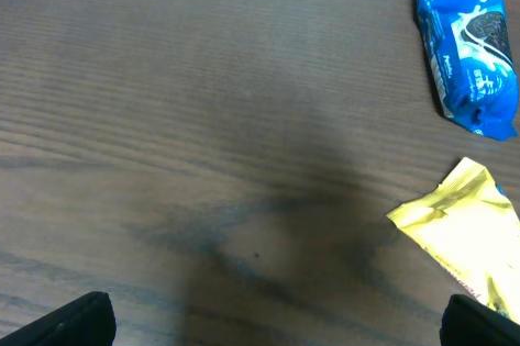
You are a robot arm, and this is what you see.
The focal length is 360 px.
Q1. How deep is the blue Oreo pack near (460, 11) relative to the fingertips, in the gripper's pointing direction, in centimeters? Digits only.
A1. 19.3

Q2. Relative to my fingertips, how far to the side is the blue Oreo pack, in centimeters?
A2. 12.4 to the right

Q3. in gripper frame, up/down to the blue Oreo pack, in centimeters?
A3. 7.3 up

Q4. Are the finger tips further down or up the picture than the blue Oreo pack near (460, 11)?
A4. down

